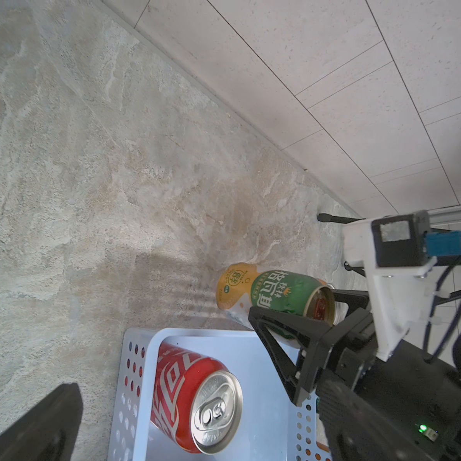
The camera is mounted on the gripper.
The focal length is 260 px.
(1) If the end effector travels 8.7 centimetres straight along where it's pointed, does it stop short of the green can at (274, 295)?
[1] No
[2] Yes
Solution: 2
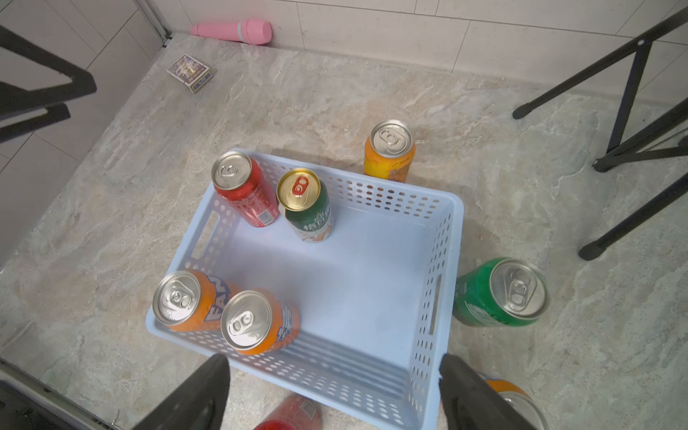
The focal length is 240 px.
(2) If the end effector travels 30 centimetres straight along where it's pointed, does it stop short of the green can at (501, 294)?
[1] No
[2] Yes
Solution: 1
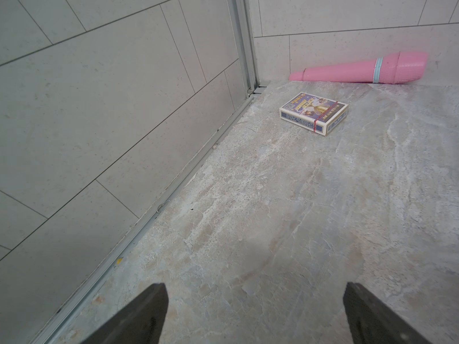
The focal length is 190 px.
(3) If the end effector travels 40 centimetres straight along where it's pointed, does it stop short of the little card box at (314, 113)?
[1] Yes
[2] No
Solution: 2
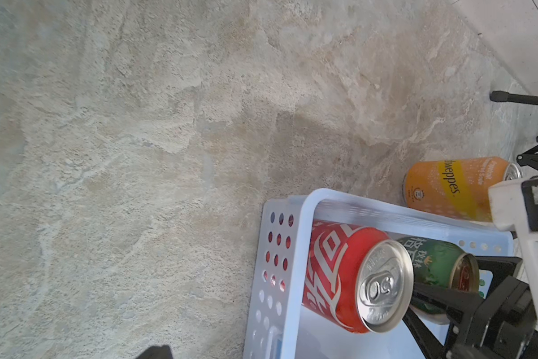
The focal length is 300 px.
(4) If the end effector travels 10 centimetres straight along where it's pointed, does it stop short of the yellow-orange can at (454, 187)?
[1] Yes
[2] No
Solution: 1
